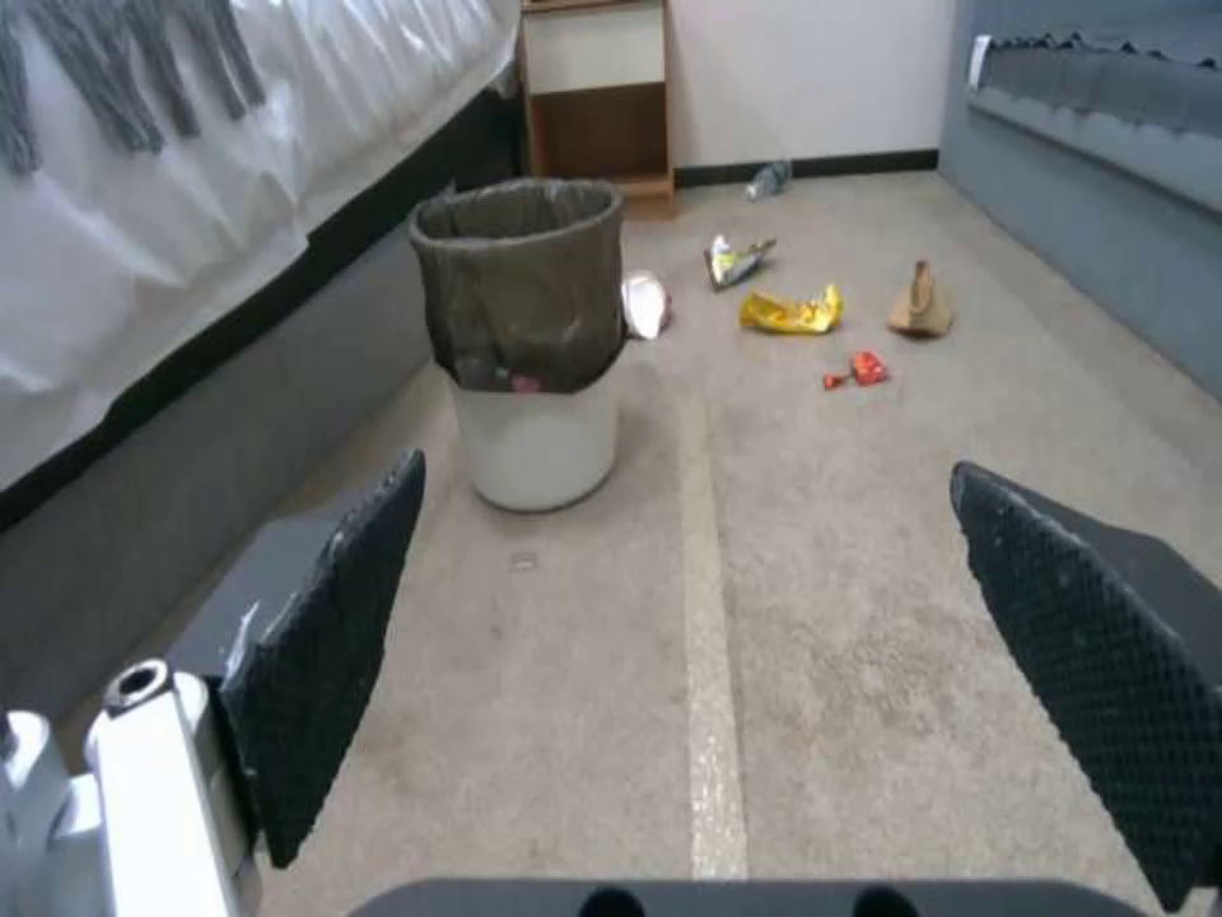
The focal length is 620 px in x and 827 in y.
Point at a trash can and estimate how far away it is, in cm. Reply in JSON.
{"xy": [519, 256], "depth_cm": 62.7}
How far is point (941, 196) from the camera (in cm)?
166.9
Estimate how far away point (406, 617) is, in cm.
64.0
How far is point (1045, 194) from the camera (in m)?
1.234
